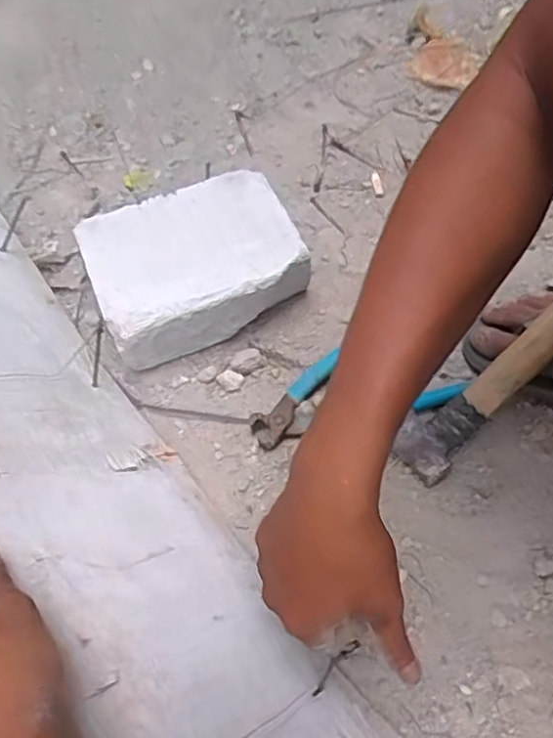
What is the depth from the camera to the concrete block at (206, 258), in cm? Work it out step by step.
Opposite edges: (96, 302), (299, 234)
Real size parallel to the image plane ≈ 21.8 cm
Size in the image = √((299 - 96)² + (302 - 234)²) = 214 px
Focal length ≈ 600 px
Distance = focal length × real size / size in the image = 600 × 21.8 / 214 = 61.1 cm
